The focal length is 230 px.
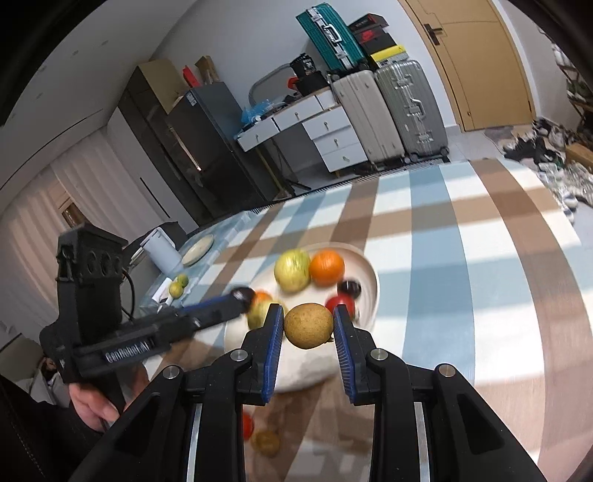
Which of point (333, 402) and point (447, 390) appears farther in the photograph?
point (333, 402)

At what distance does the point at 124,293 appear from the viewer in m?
1.01

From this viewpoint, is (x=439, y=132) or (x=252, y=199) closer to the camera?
(x=439, y=132)

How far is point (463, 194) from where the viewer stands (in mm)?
284

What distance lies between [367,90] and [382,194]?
1.47m

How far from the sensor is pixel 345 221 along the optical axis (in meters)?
0.39

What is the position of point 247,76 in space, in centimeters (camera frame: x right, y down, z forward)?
(-66.9, -203.5, 190.8)

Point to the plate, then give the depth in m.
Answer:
(367, 274), 0.248 m

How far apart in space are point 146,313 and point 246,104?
2.40m

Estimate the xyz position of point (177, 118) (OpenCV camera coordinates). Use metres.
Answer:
(-1.383, -1.478, 1.818)

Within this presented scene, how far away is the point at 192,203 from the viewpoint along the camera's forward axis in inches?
109.33

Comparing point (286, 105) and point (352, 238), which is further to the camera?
point (286, 105)

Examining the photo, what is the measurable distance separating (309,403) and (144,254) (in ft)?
4.59

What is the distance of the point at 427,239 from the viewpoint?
10.31 inches

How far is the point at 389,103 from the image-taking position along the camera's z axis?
1.34m

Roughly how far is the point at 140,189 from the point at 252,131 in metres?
2.18

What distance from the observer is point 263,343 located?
0.09m

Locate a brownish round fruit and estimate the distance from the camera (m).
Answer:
[308, 326], 0.112 m

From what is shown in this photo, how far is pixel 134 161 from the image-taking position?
2.43 meters
